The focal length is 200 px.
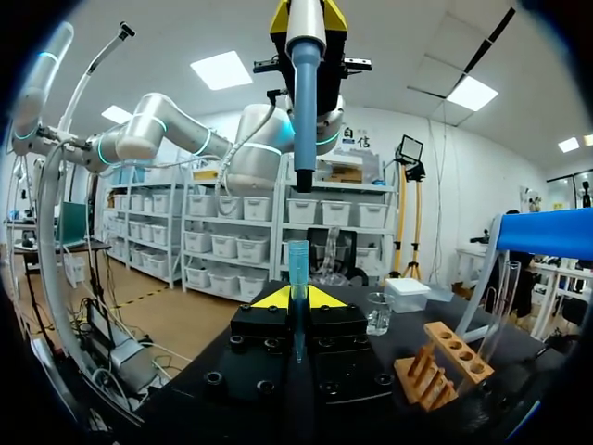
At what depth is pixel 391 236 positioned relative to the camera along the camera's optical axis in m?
2.11

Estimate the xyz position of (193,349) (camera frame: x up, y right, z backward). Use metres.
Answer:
(-0.975, -0.788, -1.032)

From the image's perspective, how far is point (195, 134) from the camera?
0.50 metres

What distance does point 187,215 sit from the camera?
2.02 meters

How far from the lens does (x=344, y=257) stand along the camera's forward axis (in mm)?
1658

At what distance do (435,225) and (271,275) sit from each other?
2.15 m

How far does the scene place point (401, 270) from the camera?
2.13m

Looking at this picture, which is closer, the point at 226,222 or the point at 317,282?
the point at 317,282

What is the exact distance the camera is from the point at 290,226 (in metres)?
1.85

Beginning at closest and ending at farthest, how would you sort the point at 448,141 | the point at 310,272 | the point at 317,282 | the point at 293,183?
the point at 317,282, the point at 310,272, the point at 293,183, the point at 448,141

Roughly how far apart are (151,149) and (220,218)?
1673mm

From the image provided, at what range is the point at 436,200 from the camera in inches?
84.62

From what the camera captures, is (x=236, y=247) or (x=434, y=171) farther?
(x=434, y=171)

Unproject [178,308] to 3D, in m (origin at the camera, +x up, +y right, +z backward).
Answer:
(-0.947, -1.258, -1.571)

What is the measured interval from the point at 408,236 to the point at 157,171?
3.48 metres

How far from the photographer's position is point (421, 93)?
1723 millimetres

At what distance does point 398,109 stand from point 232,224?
9.072 ft

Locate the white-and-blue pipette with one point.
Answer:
(305, 83)
